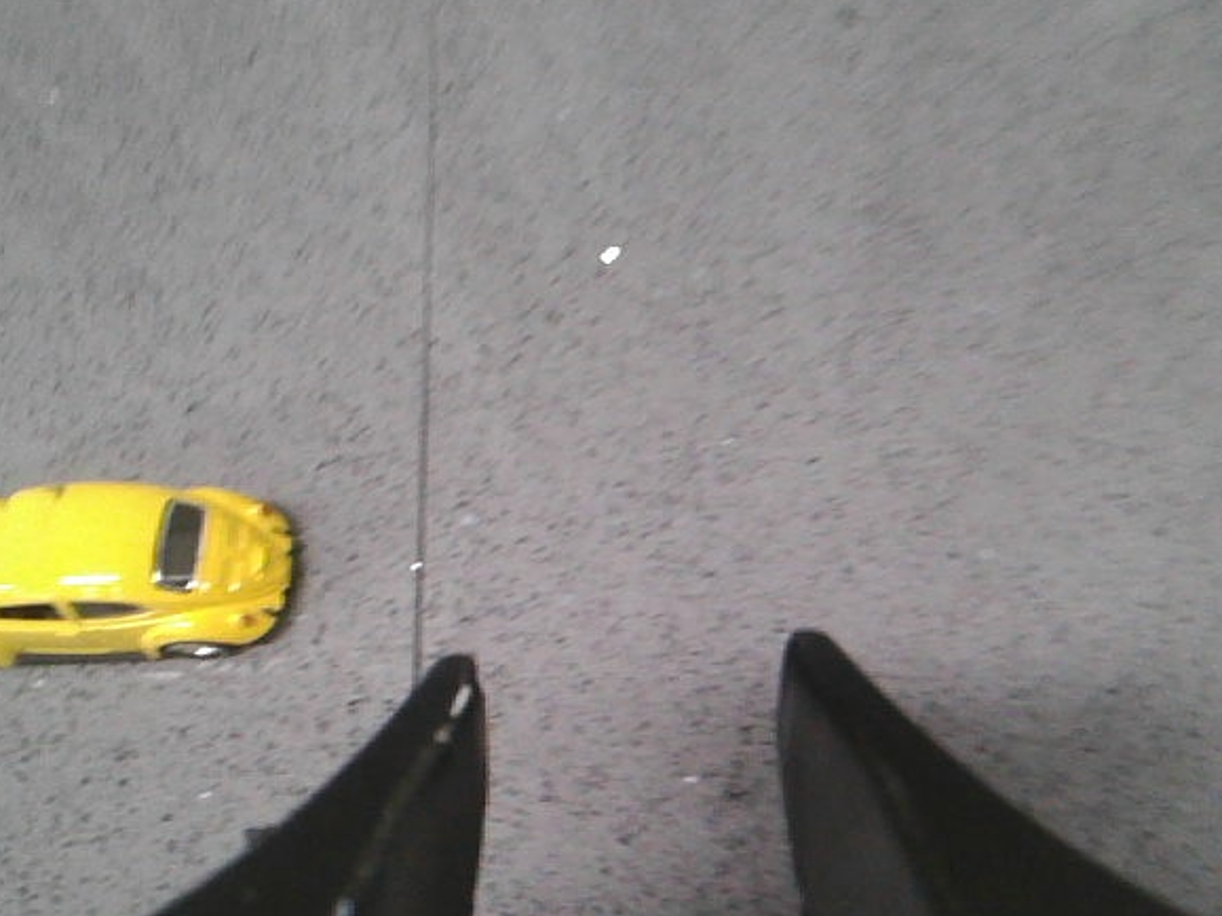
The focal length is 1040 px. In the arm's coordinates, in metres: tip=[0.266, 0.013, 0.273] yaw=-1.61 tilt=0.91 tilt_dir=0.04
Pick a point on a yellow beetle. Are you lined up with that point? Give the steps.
Yellow beetle: at (68, 568)
Where the gripper would land if it went straight down: (717, 912)
Gap right in the image: about -0.160 m
Gap up in the image: about 0.080 m
Image right, in the arm's axes = (cos(yaw), sin(yaw)) = (cos(-1.61), sin(-1.61)) = (-0.039, -0.999)
Image up, in the arm's axes = (-sin(yaw), cos(yaw)) = (0.999, -0.039)
Move = gap right * image right + gap up * image up = -0.160 * (-0.039, -0.999) + 0.080 * (0.999, -0.039) = (0.086, 0.157) m
Target = tip + move = (0.266, 0.013) + (0.086, 0.157) = (0.352, 0.170) m
Distance to move = sqrt(0.086^2 + 0.157^2) = 0.179 m
Lined up (within 0.02 m)? 0.179 >= 0.02, so no
